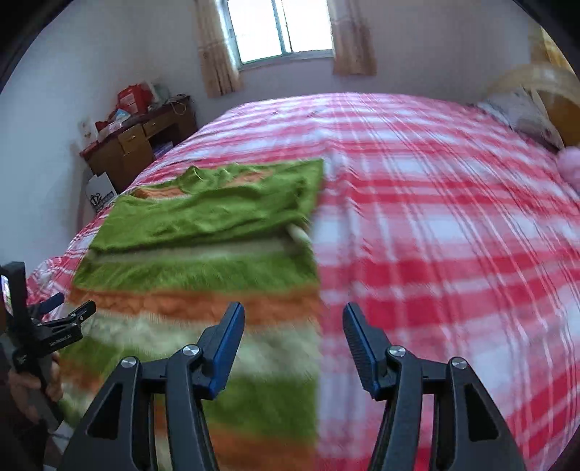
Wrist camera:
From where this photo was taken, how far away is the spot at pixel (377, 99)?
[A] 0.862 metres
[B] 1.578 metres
A
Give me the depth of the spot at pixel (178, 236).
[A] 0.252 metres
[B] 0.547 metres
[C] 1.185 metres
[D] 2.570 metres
A
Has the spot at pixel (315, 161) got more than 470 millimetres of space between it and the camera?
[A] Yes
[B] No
B
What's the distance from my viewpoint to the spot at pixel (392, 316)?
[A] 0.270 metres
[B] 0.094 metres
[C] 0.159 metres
C
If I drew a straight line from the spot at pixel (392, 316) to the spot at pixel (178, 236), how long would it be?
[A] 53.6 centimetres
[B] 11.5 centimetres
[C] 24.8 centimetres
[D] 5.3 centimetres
C
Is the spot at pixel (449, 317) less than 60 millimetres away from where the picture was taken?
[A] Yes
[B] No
B
